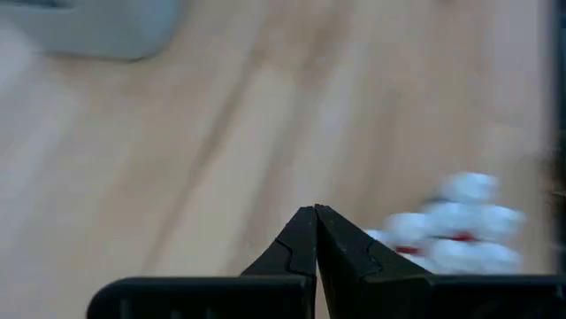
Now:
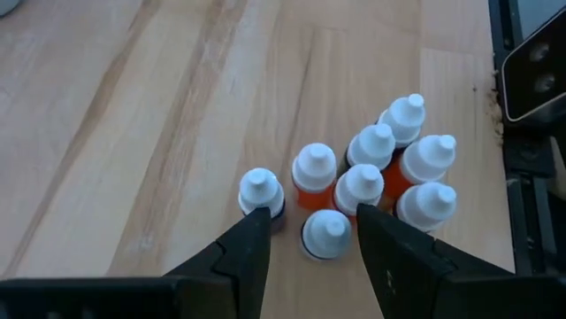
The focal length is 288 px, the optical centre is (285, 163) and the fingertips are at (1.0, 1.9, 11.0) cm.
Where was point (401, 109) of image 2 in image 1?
[468, 186]
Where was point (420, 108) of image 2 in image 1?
[485, 186]
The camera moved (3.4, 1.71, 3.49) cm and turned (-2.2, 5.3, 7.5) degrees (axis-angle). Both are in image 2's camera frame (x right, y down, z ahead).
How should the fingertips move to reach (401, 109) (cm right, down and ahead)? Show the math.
In image 1: (468, 186)
Lens distortion: small
Corrected for the turn = (468, 186) rotated by (2.2, -5.3, -7.5) degrees = (433, 153)
Parallax in y = 153 - 109 = 44 px
Pixels from centre = 153 - 163 = -10 px
Depth = (focal length * move down - pixels from centre * move ahead) / parallax = (288 * 1.71 - (-10) * 3.49) / 44 = (492.48 - (-34.9)) / 44 = 527.38 / 44 = 12.0 cm
Right of the camera = (x - centre x) * depth / focal length = (401 - 285) * 12.0 / 288 = 4.8 cm
Down from the camera = (y - centre y) * depth / focal length = (109 - 163) * 12.0 / 288 = -2.2 cm
From the fingertips = (right, down, depth) - fingertips = (4.8, -2.2, 12.0) - (1.0, 1.9, 11.0) = (3.8, -4.1, 1.0) cm
Between the fingers? no
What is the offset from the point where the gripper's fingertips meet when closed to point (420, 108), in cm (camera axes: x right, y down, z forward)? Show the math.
In image 1: (485, 186)
Lens distortion: small
Corrected for the turn = (485, 186) rotated by (2.2, -5.3, -7.5) degrees = (448, 151)
Parallax in y = 151 - 108 = 43 px
Pixels from centre = 151 - 163 = -12 px
Depth = (focal length * move down - pixels from centre * move ahead) / parallax = (288 * 1.71 - (-12) * 3.49) / 43 = (492.48 - (-41.88)) / 43 = 534.36 / 43 = 12.4 cm
Right of the camera = (x - centre x) * depth / focal length = (420 - 285) * 12.4 / 288 = 5.8 cm
Down from the camera = (y - centre y) * depth / focal length = (108 - 163) * 12.4 / 288 = -2.4 cm
From the fingertips = (right, down, depth) - fingertips = (5.8, -2.4, 12.4) - (1.0, 1.9, 11.0) = (4.8, -4.3, 1.4) cm
Between the fingers? no
